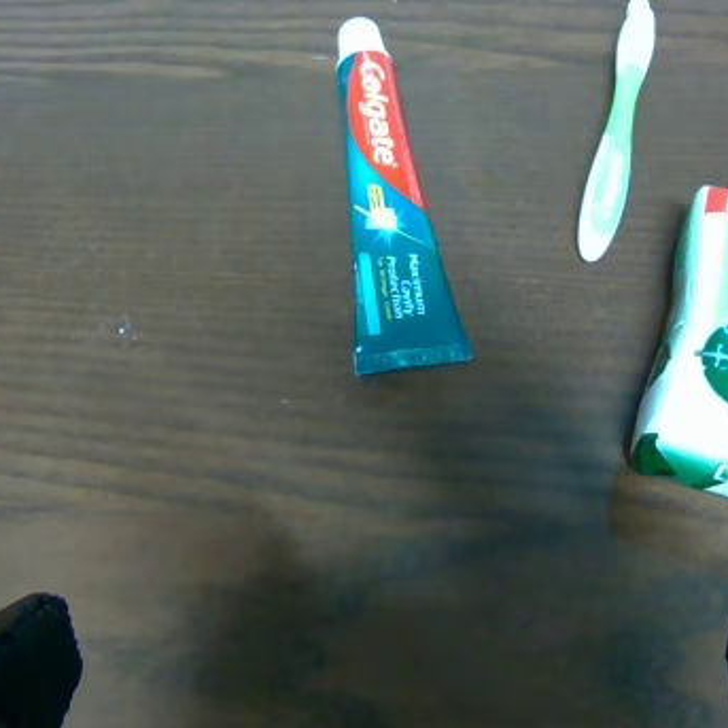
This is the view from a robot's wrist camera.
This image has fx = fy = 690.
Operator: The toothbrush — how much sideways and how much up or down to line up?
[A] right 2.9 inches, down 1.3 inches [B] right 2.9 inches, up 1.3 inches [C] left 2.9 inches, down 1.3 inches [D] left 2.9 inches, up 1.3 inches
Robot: [B]
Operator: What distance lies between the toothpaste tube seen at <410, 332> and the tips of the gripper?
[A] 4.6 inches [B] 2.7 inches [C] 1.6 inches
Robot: [A]
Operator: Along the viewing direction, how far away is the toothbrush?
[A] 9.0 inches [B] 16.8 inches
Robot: [A]
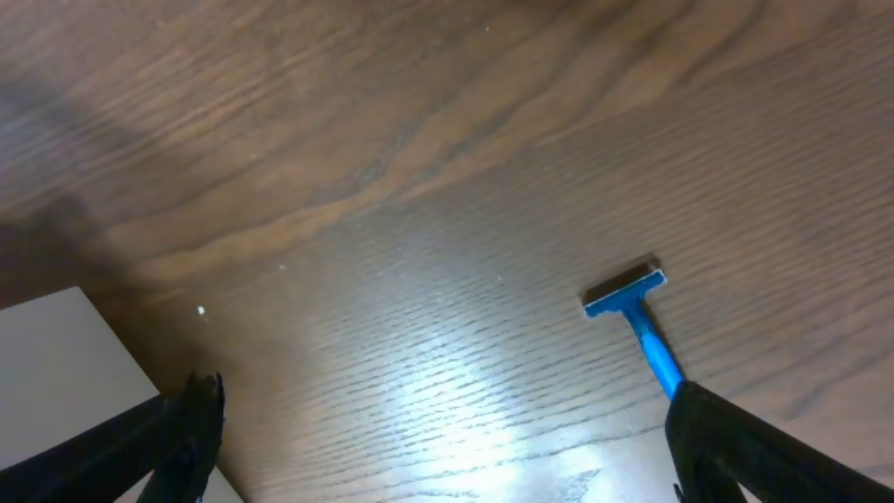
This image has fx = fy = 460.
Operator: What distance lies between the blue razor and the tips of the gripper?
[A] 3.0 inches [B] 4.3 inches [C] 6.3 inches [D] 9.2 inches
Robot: [C]
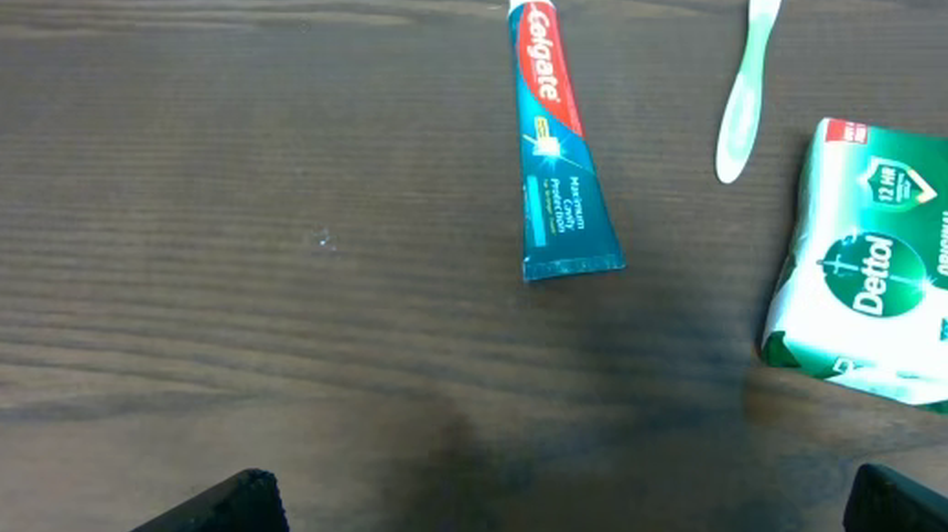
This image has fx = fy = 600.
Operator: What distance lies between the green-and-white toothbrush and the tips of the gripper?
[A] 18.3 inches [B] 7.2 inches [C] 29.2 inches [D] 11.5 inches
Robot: [B]
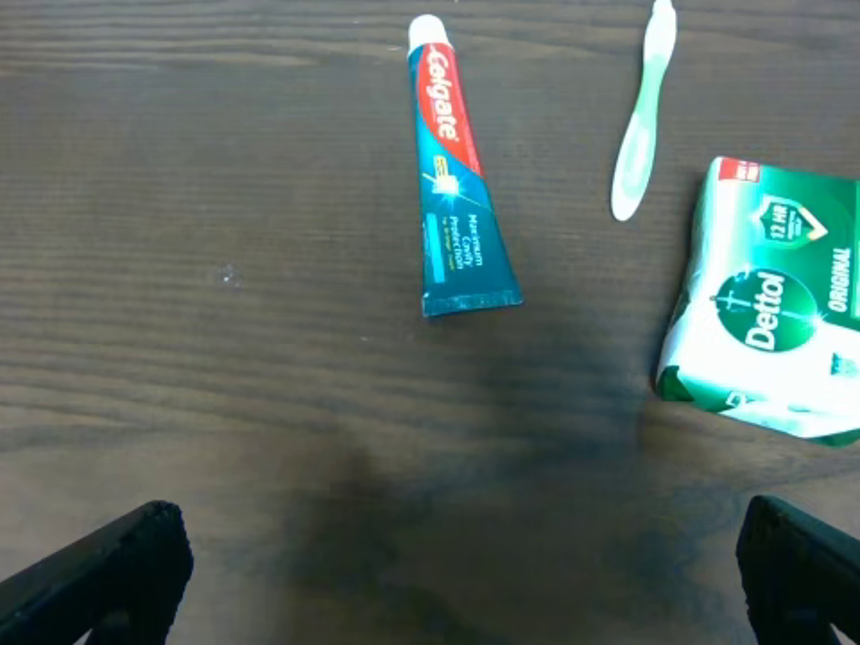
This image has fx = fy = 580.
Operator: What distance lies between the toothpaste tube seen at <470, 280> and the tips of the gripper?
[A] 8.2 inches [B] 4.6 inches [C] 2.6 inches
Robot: [B]
